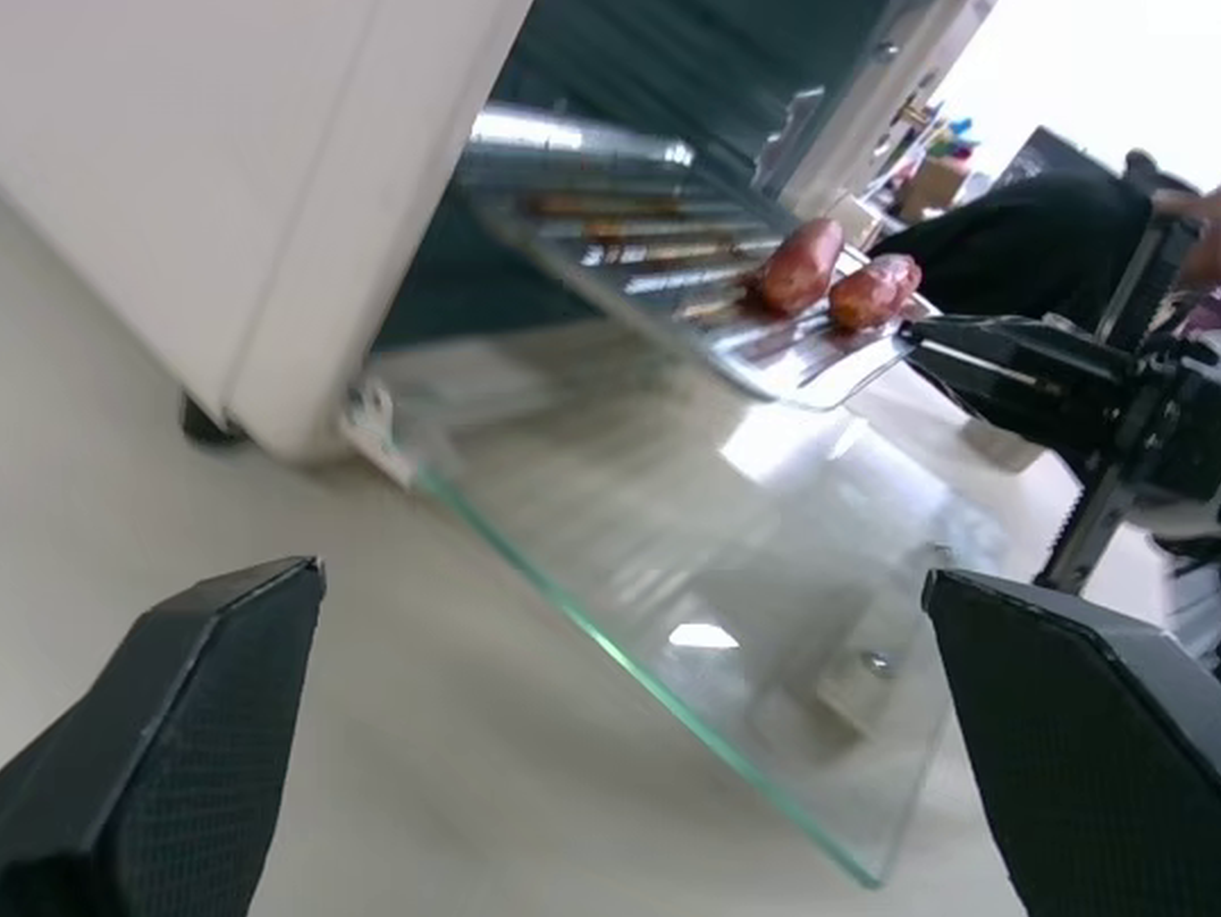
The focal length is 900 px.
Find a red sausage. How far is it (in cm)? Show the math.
Location: (797, 273)
Endpoints: (782, 245), (827, 290)
Size in the image = √((827 − 782)² + (290 − 245)²) = 64 px
Actual size ≈ 2.2 cm
Distance from the camera = focal length × actual size ÷ size in the image = 900 × 2.2 ÷ 64 = 30.9 cm
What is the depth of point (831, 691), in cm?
28.8
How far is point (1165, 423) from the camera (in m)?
0.271
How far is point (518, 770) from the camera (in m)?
0.213
